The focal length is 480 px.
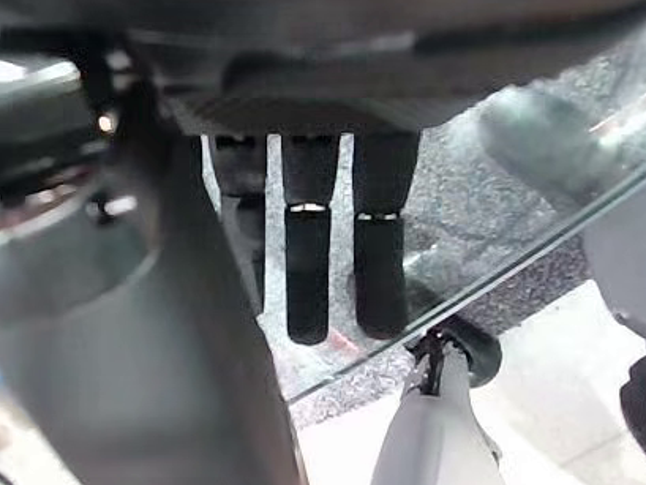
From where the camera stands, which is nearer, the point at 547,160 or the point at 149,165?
the point at 149,165

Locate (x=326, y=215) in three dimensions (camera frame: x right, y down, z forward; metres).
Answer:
(0.000, -0.009, 0.159)

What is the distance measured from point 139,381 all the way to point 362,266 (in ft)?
0.305

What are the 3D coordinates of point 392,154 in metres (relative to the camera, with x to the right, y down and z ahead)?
(0.017, -0.022, 0.124)

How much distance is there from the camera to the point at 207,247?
0.203ft

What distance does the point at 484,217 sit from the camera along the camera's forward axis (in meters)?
0.193

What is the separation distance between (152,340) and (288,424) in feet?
0.130

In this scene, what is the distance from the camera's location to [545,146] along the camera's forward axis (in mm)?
186

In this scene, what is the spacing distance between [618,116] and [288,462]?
0.574ft

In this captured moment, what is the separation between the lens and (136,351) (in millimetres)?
56

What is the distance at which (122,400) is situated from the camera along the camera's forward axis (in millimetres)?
58

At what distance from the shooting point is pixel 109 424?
0.196 feet

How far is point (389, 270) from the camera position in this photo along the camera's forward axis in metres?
0.143

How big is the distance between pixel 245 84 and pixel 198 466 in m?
0.055

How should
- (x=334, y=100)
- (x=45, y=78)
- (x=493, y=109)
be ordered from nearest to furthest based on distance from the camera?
(x=45, y=78) < (x=334, y=100) < (x=493, y=109)

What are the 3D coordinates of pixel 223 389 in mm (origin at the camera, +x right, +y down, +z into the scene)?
(-14, 21, 66)

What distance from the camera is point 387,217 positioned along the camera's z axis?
0.141 metres

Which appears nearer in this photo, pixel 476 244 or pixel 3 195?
pixel 3 195

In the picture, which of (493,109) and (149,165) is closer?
(149,165)

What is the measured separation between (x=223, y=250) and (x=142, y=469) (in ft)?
0.113

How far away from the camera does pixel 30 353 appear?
0.053 meters

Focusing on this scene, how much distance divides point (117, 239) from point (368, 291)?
10.1 centimetres

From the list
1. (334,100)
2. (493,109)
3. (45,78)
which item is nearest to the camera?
(45,78)
